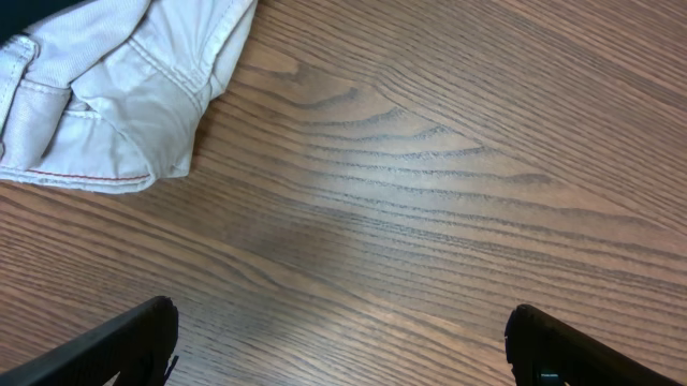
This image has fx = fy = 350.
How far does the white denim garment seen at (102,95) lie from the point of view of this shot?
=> ~15.6 cm
